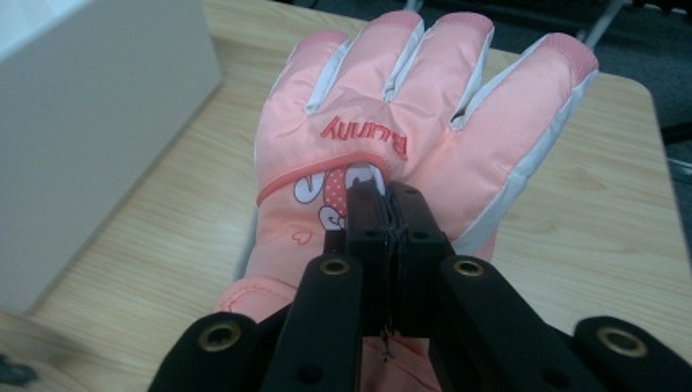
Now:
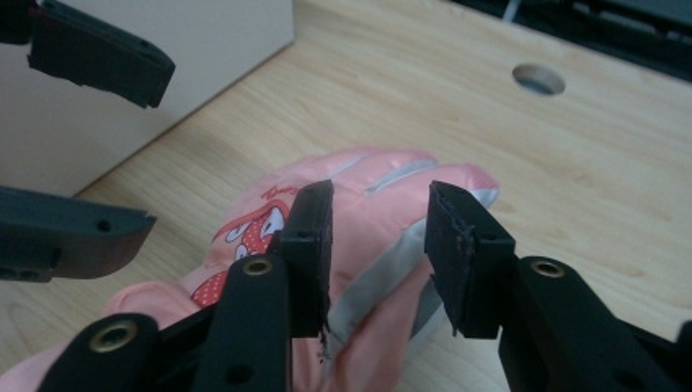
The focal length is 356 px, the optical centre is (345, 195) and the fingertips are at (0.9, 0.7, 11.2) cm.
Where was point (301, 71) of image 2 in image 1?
[235, 107]
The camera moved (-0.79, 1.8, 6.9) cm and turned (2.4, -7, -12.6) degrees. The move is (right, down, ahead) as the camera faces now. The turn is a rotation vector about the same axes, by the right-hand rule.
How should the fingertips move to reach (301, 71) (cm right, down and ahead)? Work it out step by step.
In image 1: (235, 107)
Lens distortion: small
With the camera's turn undone = (235, 107) rotated by (-2.4, 7, 12.6) degrees = (301, 108)
Shift in y = 108 - 71 = 37 px
Pixels from centre = 108 - 195 = -87 px
Depth = (focal length · move down - pixels from centre · move ahead) / shift = (356 · 1.8 - (-87) · 6.9) / 37 = (640.8 - (-600.3)) / 37 = 1241.1 / 37 = 33.5 cm
Right of the camera = (x - centre x) · depth / focal length = (301 - 345) · 33.5 / 356 = -4.1 cm
Down from the camera = (y - centre y) · depth / focal length = (71 - 195) · 33.5 / 356 = -11.7 cm
From the fingertips = (right, down, depth) - fingertips = (-4.1, -11.7, 33.5) - (0.9, 0.7, 11.2) = (-5.0, -12.4, 22.3) cm
Between the fingers? no
